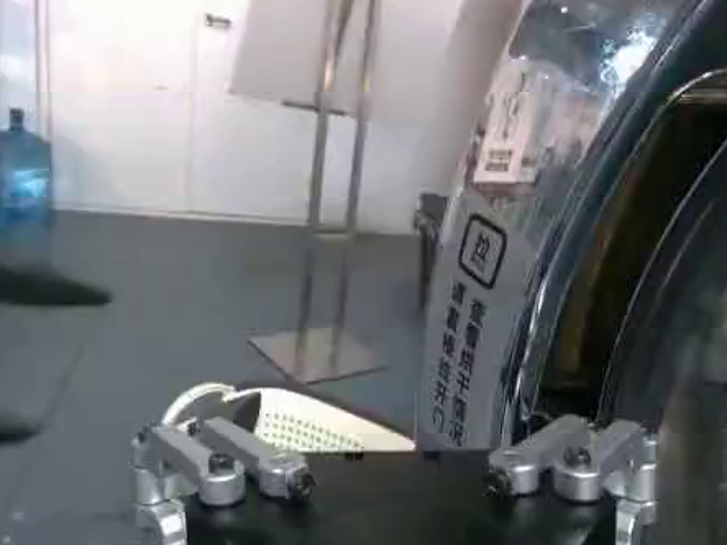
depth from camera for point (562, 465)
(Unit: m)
0.128 metres
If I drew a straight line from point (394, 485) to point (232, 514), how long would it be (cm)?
3.9 centimetres
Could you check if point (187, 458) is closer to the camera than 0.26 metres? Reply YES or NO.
YES
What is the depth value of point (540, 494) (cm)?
12.8 centimetres
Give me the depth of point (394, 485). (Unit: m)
0.132 metres
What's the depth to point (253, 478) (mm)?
132 millimetres
